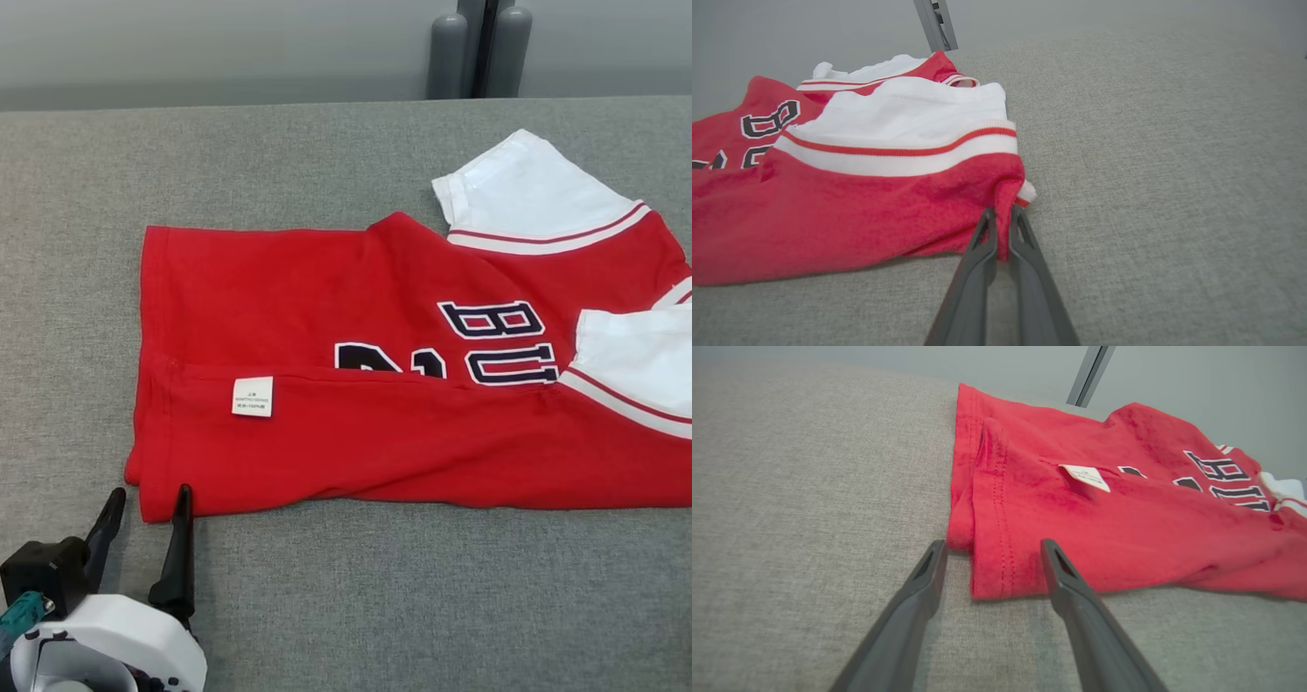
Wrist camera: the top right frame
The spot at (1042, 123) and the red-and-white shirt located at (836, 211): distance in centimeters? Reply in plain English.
12.8 cm or so.
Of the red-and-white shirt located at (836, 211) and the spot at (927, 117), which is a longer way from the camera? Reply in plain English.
Farther: the spot at (927, 117)
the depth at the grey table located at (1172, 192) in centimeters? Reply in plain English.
Depth: 11.3 cm.
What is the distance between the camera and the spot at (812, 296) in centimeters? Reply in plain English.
The spot at (812, 296) sits about 10.3 cm away.
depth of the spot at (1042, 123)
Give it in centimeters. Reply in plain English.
Its depth is about 15.9 cm.
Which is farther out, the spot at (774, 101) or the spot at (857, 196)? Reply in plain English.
I think the spot at (774, 101).
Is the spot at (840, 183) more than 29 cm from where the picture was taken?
no
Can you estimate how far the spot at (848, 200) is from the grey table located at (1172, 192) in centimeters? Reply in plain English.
About 16.0 cm apart.
